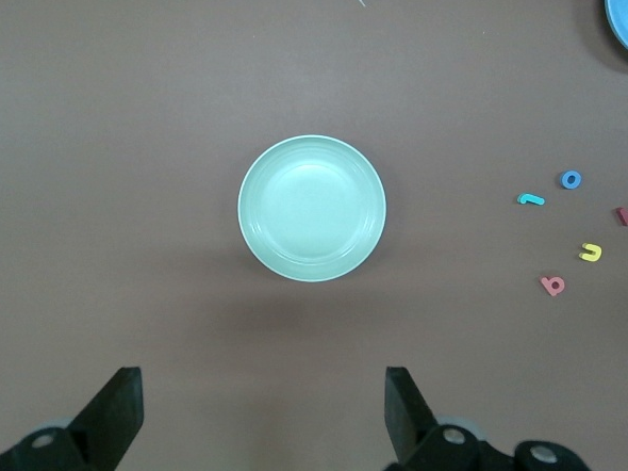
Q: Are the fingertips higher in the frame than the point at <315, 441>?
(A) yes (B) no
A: A
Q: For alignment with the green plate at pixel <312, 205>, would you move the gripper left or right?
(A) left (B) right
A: B
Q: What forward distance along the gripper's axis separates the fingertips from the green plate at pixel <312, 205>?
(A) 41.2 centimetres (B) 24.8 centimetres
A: A
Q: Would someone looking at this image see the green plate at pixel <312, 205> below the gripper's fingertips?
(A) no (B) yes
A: A
